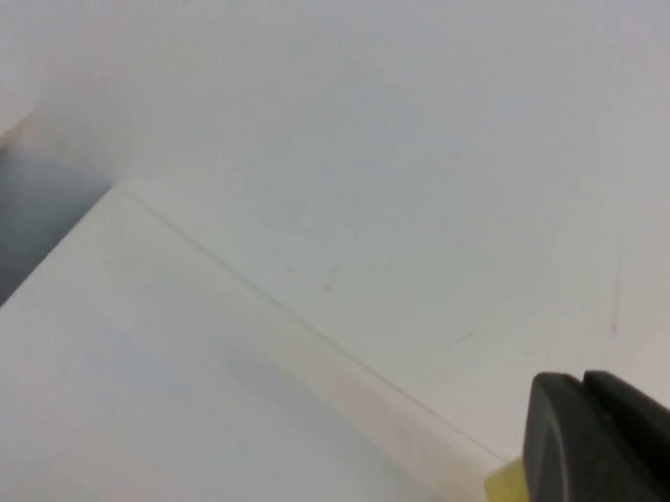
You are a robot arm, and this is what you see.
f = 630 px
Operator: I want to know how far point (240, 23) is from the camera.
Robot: 50.8 cm
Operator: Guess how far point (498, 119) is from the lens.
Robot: 48.4 cm
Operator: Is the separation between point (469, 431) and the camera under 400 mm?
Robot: no
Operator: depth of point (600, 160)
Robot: 48.3 cm
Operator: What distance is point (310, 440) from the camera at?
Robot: 56.1 cm
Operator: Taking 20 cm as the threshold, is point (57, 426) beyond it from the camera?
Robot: yes
